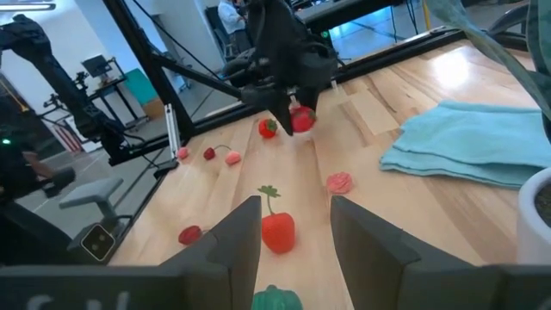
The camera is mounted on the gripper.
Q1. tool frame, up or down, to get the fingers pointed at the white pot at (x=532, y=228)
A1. down

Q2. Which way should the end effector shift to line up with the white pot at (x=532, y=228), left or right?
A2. right

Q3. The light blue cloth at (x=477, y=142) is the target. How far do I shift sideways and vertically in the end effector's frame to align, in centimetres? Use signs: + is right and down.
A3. (22.0, 3.9)

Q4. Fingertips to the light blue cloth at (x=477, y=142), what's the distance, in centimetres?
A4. 30.2

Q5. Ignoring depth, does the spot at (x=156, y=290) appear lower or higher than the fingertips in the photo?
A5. lower

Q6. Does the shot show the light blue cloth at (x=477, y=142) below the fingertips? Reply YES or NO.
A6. NO

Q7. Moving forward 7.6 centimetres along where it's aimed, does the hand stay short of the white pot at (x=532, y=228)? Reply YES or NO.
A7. NO

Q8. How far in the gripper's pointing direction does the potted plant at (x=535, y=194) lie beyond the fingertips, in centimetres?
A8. 5.3

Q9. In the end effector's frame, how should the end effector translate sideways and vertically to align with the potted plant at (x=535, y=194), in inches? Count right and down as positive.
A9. (5.8, 1.0)

